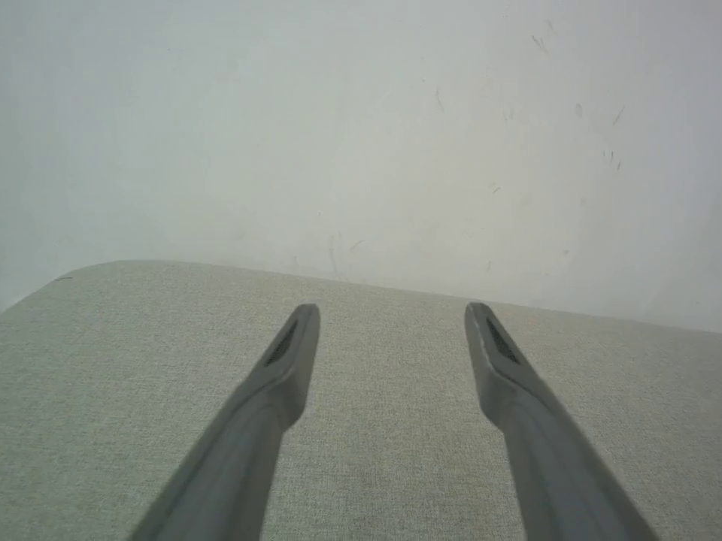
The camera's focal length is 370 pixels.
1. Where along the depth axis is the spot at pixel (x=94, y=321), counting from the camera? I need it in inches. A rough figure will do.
14 in
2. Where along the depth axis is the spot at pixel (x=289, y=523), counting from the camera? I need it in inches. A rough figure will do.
8 in
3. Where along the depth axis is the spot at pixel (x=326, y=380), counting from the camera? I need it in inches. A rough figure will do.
12 in
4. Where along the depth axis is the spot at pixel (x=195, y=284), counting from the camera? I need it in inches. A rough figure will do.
17 in
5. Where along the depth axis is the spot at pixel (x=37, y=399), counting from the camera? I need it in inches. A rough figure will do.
10 in
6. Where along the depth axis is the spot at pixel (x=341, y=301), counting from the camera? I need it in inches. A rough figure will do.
17 in
